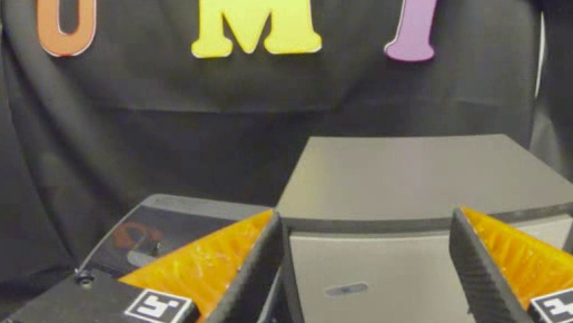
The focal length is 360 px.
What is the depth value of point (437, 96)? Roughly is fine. 62 centimeters
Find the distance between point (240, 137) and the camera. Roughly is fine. 68 centimeters
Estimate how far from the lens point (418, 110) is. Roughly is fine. 64 centimeters
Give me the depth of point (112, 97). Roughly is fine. 69 centimeters
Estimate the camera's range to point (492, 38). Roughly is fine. 56 centimeters
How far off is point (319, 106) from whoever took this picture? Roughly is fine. 65 centimeters
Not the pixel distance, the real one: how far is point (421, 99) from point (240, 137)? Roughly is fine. 35 centimeters
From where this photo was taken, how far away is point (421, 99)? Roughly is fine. 63 centimeters
